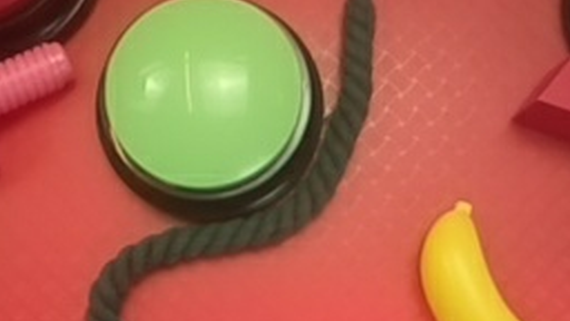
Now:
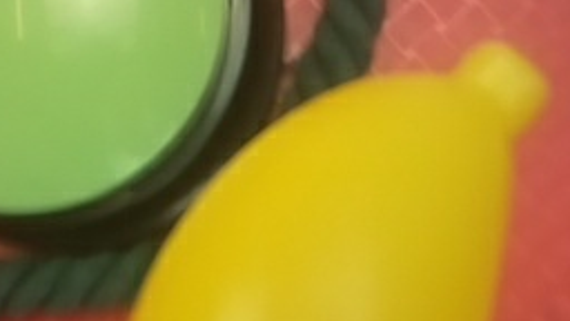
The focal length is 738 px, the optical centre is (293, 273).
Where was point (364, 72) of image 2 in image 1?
[364, 120]
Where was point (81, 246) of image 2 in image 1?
[225, 215]
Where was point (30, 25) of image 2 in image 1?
[213, 100]
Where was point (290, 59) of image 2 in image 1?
[326, 115]
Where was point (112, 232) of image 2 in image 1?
[243, 205]
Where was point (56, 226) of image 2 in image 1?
[217, 201]
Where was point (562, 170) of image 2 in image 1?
[470, 162]
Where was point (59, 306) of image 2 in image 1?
[212, 250]
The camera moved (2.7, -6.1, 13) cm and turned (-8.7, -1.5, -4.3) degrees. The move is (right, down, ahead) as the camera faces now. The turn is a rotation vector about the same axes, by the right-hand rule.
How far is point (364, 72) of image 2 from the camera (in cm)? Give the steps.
Same point in image 1: (364, 120)
Lens distortion: small
Corrected for the turn = (364, 120) rotated by (8.7, 1.5, 4.3) degrees = (403, 5)
Parallax in y = 5 - 72 = -67 px
Pixels from centre = 5 - 273 = -268 px
Depth = (focal length · move down - pixels from centre · move ahead) / parallax = (738 · (-6.1) - (-268) · 13) / (-67) = (-4501.8 - (-3484)) / (-67) = -1017.8 / (-67) = 15.2 cm
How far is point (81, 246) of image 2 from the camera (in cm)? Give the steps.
Same point in image 1: (225, 215)
Lens distortion: small
Corrected for the turn = (225, 215) rotated by (8.7, 1.5, 4.3) degrees = (252, 96)
Parallax in x = 252 - 81 = 171 px
Pixels from centre = 252 - 293 = -41 px
Depth = (focal length · move right - pixels from centre · move ahead) / parallax = (738 · 2.7 - (-41) · 13) / 171 = (1992.6 - (-533)) / 171 = 2525.6 / 171 = 14.8 cm
